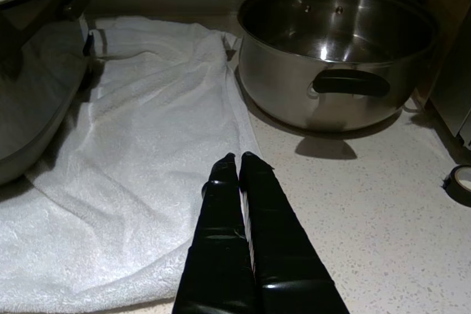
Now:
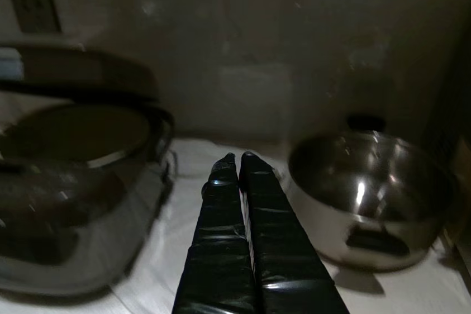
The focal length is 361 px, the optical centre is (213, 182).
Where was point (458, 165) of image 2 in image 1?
[434, 7]
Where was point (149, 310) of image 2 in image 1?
[79, 198]
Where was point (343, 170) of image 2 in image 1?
[303, 34]
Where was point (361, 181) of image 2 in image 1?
[323, 44]
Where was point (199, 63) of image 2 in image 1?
out of view
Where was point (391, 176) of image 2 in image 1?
[356, 36]
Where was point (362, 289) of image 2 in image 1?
[332, 155]
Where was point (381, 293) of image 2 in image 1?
[352, 156]
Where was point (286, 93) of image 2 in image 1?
out of view
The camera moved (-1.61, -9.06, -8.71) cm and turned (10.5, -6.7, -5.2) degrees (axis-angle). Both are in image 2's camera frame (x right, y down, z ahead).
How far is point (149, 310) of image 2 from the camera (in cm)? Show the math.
Same point in image 1: (79, 198)
Lens distortion: small
Without the rotation = (79, 198) rotated by (-10.5, 6.7, 5.2) degrees = (119, 253)
Parallax in y = 253 - 310 = -57 px
Pixels from centre = 253 - 182 = 71 px
Depth = (focal length * move down - pixels from centre * move ahead) / parallax = (361 * (-9.06) - 71 * (-8.71)) / (-57) = (-3270.66 - (-618.41)) / (-57) = -2652.25 / (-57) = 46.5 cm
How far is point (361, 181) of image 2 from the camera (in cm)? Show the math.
Same point in image 1: (323, 44)
Lens distortion: small
Without the rotation = (323, 44) rotated by (-10.5, 6.7, 5.2) degrees = (374, 123)
Parallax in y = 123 - 181 = -58 px
Pixels from centre = 123 - 182 = -59 px
Depth = (focal length * move down - pixels from centre * move ahead) / parallax = (361 * (-9.06) - (-59) * (-8.71)) / (-58) = (-3270.66 - 513.89) / (-58) = -3784.55 / (-58) = 65.3 cm
